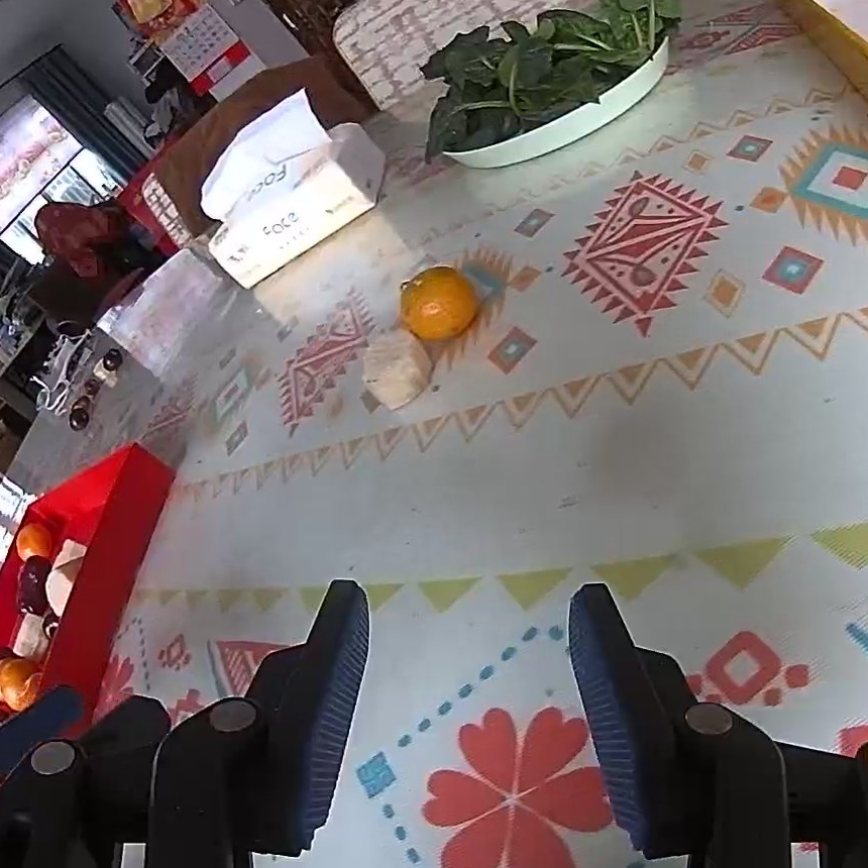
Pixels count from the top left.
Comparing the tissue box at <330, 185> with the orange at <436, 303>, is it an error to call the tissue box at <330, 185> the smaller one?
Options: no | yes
yes
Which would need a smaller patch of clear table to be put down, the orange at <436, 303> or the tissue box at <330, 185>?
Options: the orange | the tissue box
the orange
